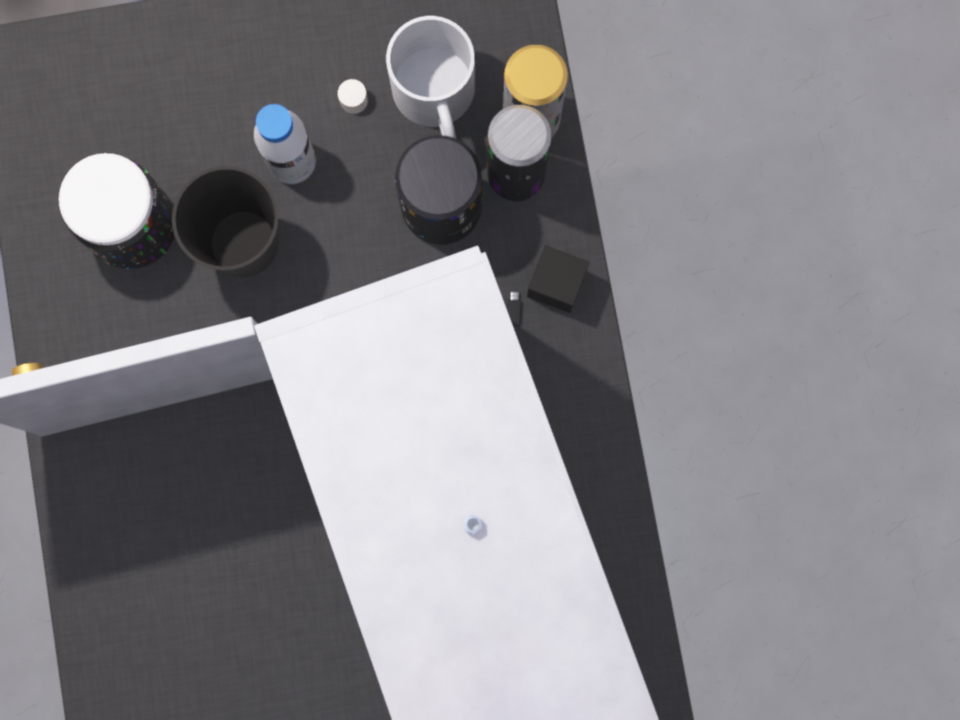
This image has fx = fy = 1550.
Depth estimate for the can located at (439, 189), please.
=> 1.32 m.
What is the distance between the camera and the spot at (340, 562)?
=> 1.15 m.
Camera-to-spot at (233, 370) range?
=> 1.31 m, roughly.
Quick one: depth of the spot at (0, 394)?
=> The depth is 1.17 m.
In this image, is the bottle located at (284, 144) over 0.81 m away from the camera? True or false?
=> true
Compared with the spot at (397, 482), is the cube located at (557, 279) closer to the camera? True or false?
=> false
Give me the depth of the plug located at (514, 308).
=> 1.41 m or so.
